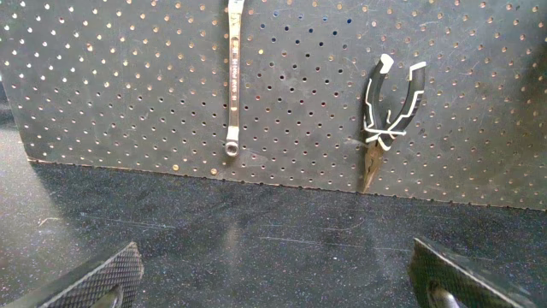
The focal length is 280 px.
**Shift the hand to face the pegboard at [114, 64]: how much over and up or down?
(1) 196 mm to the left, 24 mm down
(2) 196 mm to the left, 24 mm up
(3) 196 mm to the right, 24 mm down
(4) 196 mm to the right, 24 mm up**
(2)

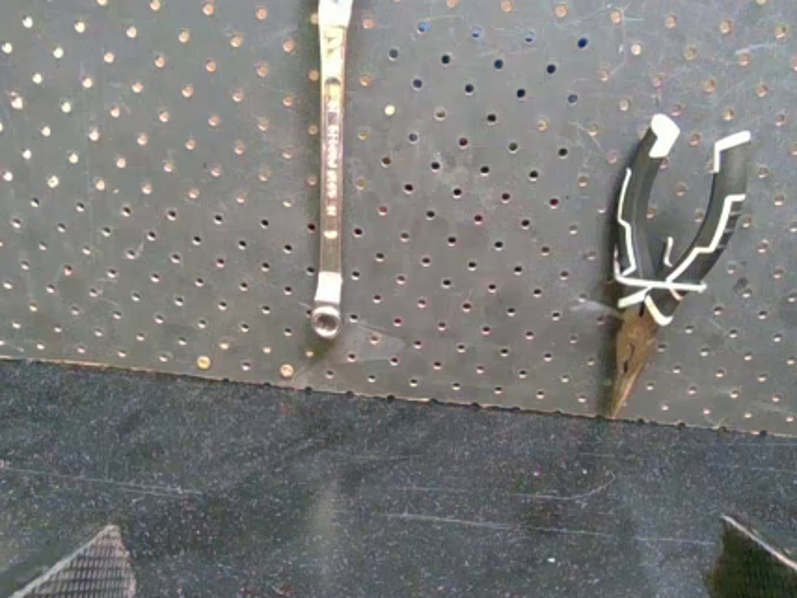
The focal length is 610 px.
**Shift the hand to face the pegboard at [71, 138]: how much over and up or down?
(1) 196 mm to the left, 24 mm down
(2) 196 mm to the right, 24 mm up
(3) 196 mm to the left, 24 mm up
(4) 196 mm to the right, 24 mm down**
(3)

